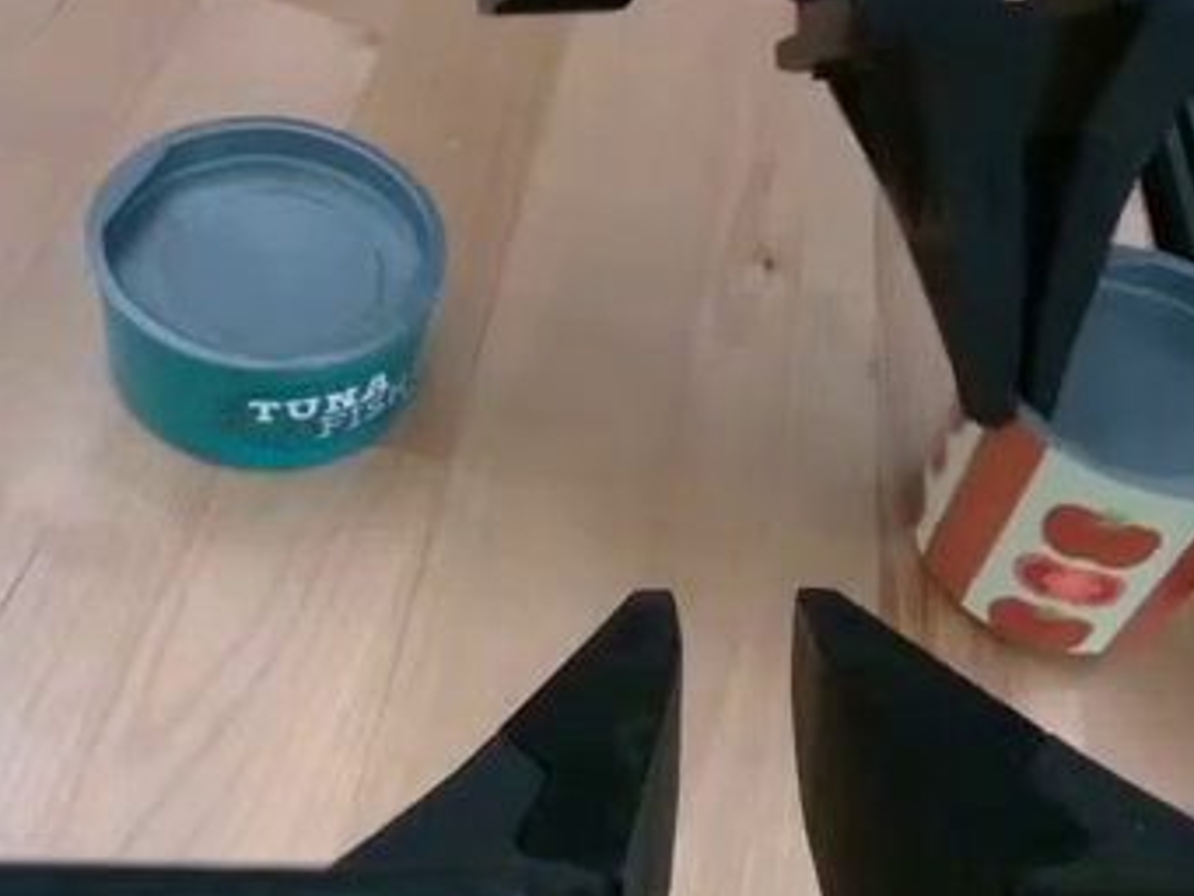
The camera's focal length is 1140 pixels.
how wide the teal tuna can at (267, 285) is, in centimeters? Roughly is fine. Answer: Around 6 centimeters, I'd say.
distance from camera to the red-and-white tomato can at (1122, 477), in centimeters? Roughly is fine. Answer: Around 20 centimeters.
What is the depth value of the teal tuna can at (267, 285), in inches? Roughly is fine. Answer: That's 8 inches.
